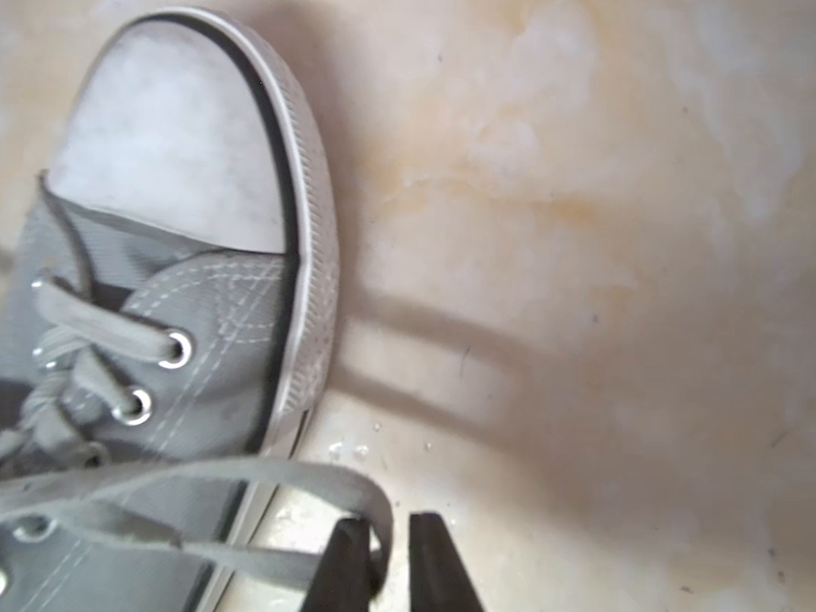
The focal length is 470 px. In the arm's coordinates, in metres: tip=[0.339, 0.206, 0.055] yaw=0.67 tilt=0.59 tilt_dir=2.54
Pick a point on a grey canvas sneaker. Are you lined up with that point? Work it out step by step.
Grey canvas sneaker: at (48, 586)
Spot straight below the gripper: (384, 552)
Gap right in the picture ≈ -0.084 m
Gap up in the picture ≈ -0.015 m
Picture right, in the arm's axes = (cos(yaw), sin(yaw)) = (cos(0.67), sin(0.67)) = (0.784, 0.621)
Picture up, in the arm's axes = (-sin(yaw), cos(yaw)) = (-0.621, 0.784)
Move = gap right × picture right + gap up × picture up = -0.084 × (0.784, 0.621) + (-0.015) × (-0.621, 0.784) = (-0.057, -0.064) m
Target = tip + move = (0.339, 0.206) + (-0.057, -0.064) = (0.282, 0.142) m
Length of the move = √((-0.057)² + (-0.064)²) = 0.086 m
Lined up (within 0.02 m)? 0.086 ≥ 0.02, so no
